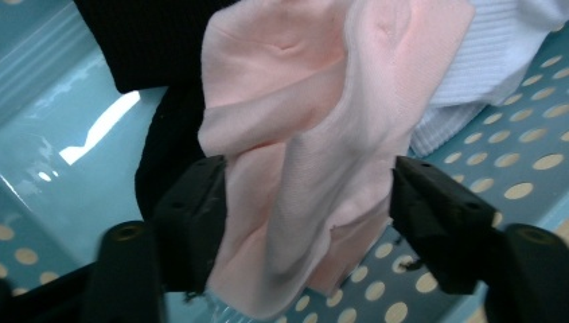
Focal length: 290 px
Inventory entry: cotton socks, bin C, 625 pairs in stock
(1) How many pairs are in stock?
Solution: There are 625 pairs in stock.
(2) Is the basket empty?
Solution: No, there are pieces of fabric in it.
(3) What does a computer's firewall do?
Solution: Filters network traffic
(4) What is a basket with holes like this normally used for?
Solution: Holding laundry or other items
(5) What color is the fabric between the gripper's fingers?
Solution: Pink
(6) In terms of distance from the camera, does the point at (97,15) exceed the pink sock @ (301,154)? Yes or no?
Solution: yes
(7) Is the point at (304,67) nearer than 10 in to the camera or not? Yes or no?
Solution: yes
